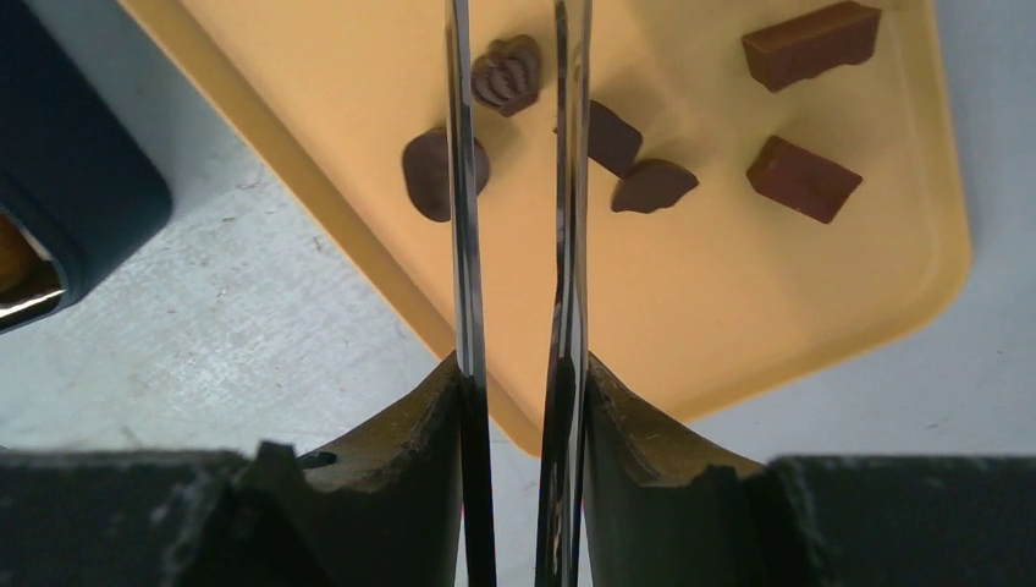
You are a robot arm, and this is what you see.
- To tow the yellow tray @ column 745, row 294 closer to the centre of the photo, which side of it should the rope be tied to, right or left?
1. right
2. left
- 2.
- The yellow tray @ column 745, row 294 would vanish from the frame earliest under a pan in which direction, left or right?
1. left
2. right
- 1.
